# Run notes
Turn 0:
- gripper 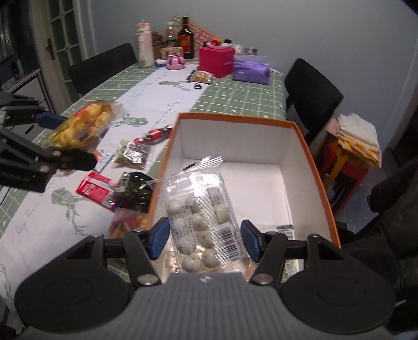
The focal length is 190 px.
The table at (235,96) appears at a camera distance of 62.0 cm.
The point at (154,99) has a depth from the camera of 60.5 cm.
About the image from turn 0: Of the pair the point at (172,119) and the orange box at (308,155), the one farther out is the point at (172,119).
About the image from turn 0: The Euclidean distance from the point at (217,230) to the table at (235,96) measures 58.0 cm.
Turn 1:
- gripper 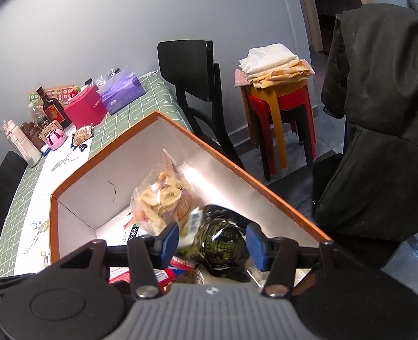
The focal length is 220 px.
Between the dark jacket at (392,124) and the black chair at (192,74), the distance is 52.4 cm.
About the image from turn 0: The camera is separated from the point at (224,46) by 67.2 cm.
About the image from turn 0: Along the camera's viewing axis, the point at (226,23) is 77.3 cm out.
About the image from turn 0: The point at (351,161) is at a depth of 73.6 cm.
